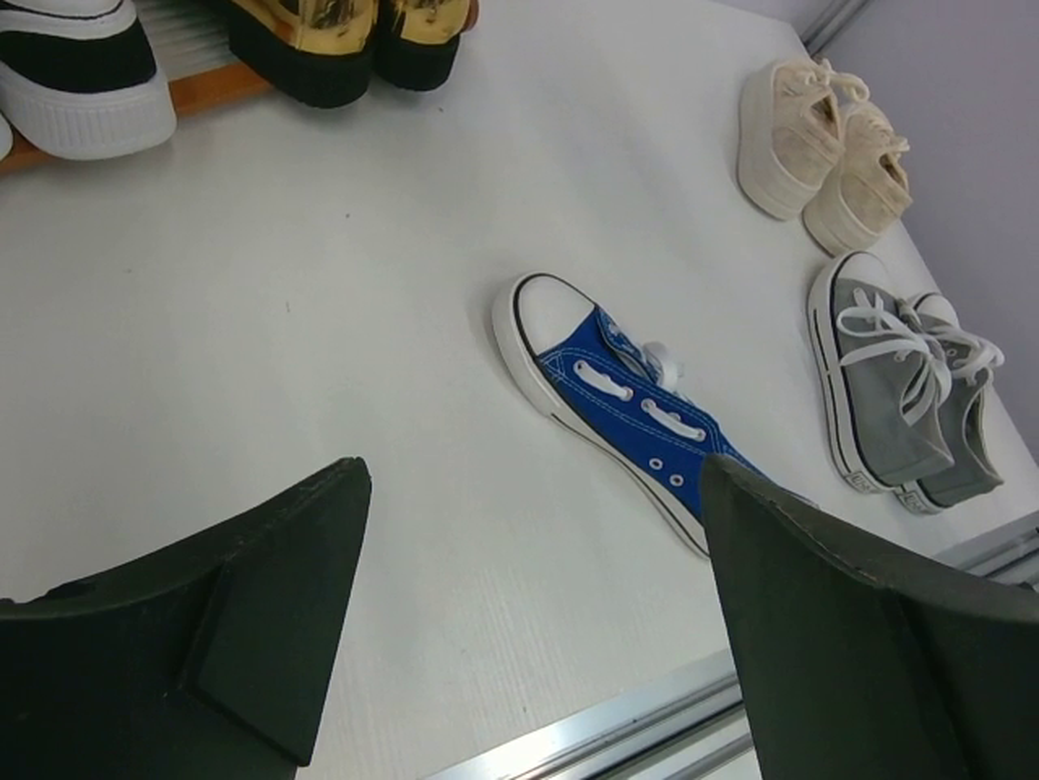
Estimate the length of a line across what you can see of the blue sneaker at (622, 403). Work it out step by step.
Actual span: about 7.6 cm
Opposite edges: (589, 440), (667, 355)
Span in the image = sqrt((667 - 589)^2 + (440 - 355)^2) = 115 px
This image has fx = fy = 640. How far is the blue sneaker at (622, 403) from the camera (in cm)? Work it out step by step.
Depth = focal length * actual span / span in the image = 640 * 7.6 / 115 = 42.3 cm
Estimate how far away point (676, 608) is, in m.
0.419
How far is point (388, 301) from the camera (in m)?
0.420
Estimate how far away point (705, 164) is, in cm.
64.5
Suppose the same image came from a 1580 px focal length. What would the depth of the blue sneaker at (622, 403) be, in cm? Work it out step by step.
Depth = focal length * actual span / span in the image = 1580 * 7.6 / 115 = 104.4 cm
